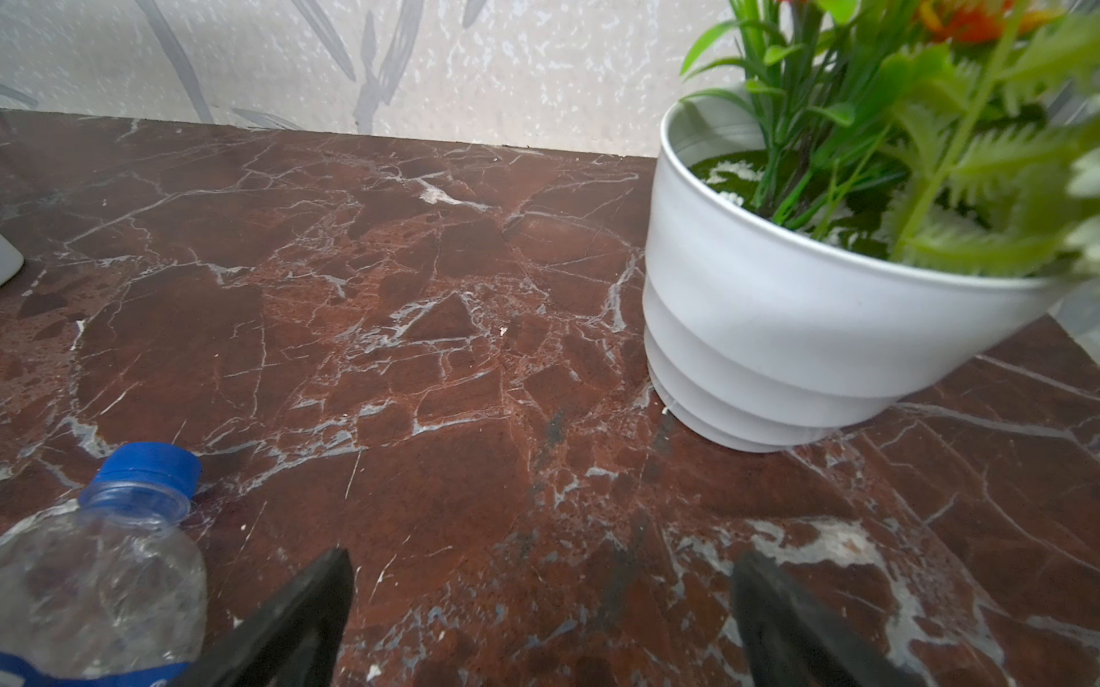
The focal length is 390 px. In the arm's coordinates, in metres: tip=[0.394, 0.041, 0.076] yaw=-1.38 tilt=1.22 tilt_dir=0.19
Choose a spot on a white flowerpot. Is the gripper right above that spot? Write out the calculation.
White flowerpot: pixel (804, 332)
Where the gripper would land: (532, 624)
Error right in the image ≈ 0.079 m
Error up in the image ≈ 0.050 m
Image right, in the arm's axes = (cos(yaw), sin(yaw)) = (cos(-1.38), sin(-1.38)) = (0.190, -0.982)
Image up, in the arm's axes = (-sin(yaw), cos(yaw)) = (0.982, 0.190)
Move = error right × image right + error up × image up = 0.079 × (0.190, -0.982) + 0.050 × (0.982, 0.190) = (0.064, -0.068) m
Target = tip + move = (0.394, 0.041) + (0.064, -0.068) = (0.458, -0.027) m
Distance to move = √(0.064² + (-0.068)²) = 0.093 m
Lined up (within 0.02 m)? 0.093 ≥ 0.02, so no
